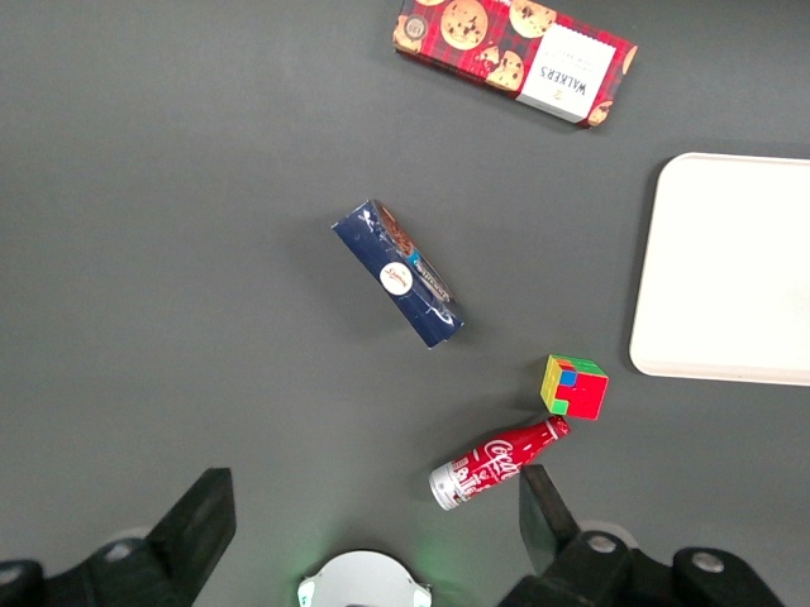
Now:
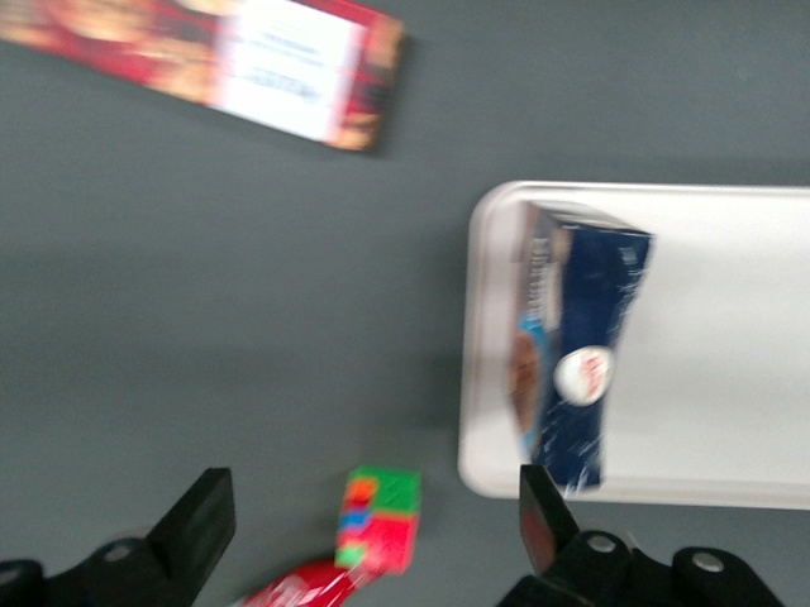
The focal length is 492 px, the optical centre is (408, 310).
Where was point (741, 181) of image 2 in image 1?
out of view
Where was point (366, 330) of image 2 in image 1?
out of view
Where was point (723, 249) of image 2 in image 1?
out of view
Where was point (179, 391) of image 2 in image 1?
out of view
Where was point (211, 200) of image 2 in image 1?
out of view
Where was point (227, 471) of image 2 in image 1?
on the gripper
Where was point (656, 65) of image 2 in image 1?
out of view
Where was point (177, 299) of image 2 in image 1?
out of view
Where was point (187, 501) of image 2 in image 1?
on the gripper
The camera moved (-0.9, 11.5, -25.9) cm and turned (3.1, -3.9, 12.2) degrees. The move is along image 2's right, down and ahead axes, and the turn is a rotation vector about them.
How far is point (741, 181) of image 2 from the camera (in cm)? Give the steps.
Match in image 1: out of view, so can't triangulate
Depth ≈ 30.0 cm
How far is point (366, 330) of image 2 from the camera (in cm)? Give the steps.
Match in image 1: out of view, so can't triangulate
Depth ≈ 34.7 cm
